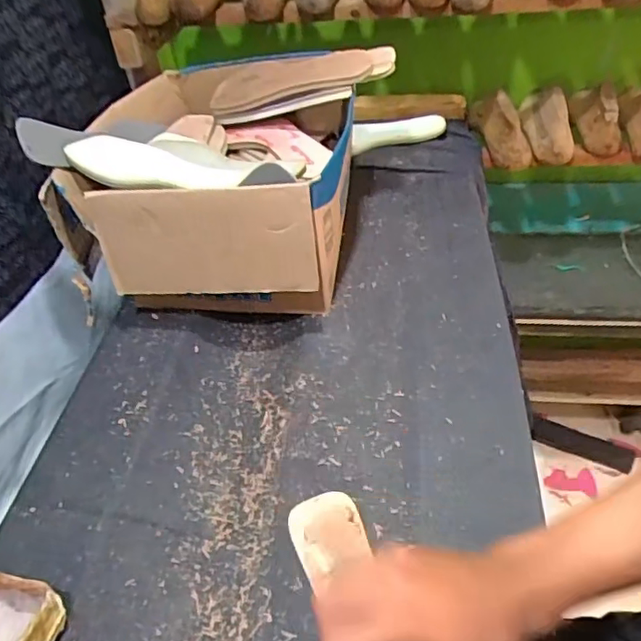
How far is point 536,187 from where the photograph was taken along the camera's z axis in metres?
1.32

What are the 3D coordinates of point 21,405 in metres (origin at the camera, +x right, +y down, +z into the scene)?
(-0.441, 0.126, 0.849)

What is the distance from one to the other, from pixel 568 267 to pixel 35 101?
95.5 centimetres

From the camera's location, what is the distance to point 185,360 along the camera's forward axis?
66.1cm

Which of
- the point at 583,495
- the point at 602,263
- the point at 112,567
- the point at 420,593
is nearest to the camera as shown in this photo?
the point at 420,593

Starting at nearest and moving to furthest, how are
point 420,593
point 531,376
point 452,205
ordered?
point 420,593 < point 452,205 < point 531,376

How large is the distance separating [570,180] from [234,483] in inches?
43.86

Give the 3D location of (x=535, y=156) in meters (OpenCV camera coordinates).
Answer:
(0.348, -0.265, 0.933)

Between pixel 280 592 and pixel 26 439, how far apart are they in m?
0.60

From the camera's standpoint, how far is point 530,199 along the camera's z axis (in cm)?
129.5

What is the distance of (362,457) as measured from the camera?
0.53 metres

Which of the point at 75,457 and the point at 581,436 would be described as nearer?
the point at 75,457

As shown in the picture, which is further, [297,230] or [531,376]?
[531,376]

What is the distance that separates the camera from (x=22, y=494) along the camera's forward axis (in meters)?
0.54

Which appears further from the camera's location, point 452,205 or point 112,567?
point 452,205

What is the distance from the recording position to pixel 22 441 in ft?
2.85

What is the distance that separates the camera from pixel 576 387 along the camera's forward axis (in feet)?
4.36

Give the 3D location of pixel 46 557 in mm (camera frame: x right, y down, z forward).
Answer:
(-230, 200, 485)

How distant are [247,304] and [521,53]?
3.107 feet

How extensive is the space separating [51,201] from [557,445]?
1.40 m

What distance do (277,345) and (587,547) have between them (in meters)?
0.41

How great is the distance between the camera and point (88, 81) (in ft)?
3.27

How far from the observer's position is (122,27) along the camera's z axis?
3.004 ft
